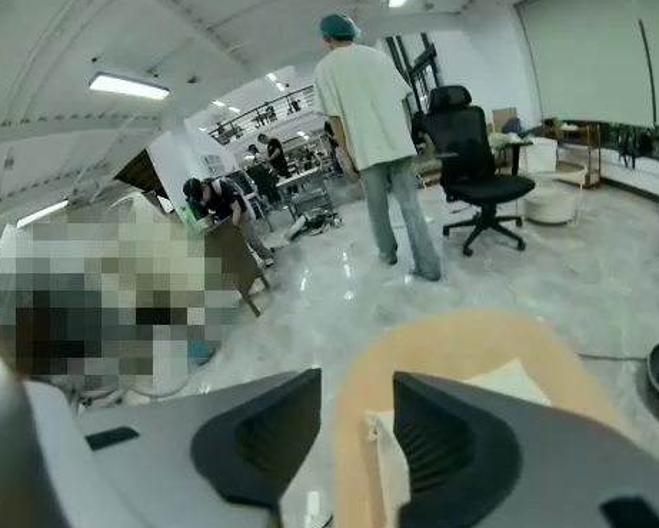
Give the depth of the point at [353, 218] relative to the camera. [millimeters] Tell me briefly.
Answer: Relative to the camera, the point at [353, 218] sits at a depth of 2780 millimeters.
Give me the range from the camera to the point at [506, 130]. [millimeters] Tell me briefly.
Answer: The point at [506, 130] is at a depth of 2293 millimeters.
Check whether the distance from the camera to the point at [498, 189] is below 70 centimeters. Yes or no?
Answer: No.
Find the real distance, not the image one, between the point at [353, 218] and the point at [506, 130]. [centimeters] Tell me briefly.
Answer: The straight-line distance between the point at [353, 218] and the point at [506, 130] is 270.3 centimeters.
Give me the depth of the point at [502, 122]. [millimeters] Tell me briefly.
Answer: The point at [502, 122] has a depth from the camera of 2414 millimeters.
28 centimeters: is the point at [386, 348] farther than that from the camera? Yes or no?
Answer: Yes.
